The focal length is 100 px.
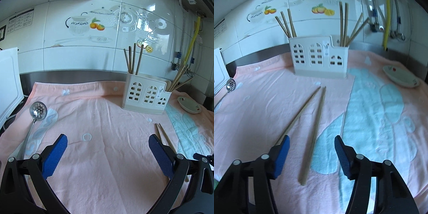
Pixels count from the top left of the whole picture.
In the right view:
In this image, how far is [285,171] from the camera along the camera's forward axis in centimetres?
11.9

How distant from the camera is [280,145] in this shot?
0.089 m

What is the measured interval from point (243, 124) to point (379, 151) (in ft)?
0.936

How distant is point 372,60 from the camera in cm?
40.5

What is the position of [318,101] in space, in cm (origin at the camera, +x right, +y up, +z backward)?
(-0.5, 1.3, -23.6)

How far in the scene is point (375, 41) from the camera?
370mm

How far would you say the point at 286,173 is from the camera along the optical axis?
117mm

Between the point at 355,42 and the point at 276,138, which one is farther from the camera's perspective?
the point at 355,42

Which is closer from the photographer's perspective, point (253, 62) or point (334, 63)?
point (334, 63)

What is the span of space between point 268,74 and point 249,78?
4.08 inches

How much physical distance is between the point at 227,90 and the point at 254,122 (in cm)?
33.1

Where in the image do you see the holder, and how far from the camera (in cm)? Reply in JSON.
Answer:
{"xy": [320, 56], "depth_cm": 28.4}

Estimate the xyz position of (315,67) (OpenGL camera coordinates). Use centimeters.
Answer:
(-1.5, 13.0, -31.4)

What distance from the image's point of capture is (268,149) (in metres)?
0.145

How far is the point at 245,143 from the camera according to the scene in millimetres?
148

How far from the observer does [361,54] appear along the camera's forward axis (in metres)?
0.399

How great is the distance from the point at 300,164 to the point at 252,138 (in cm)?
11.0

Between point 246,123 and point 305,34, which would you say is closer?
point 246,123
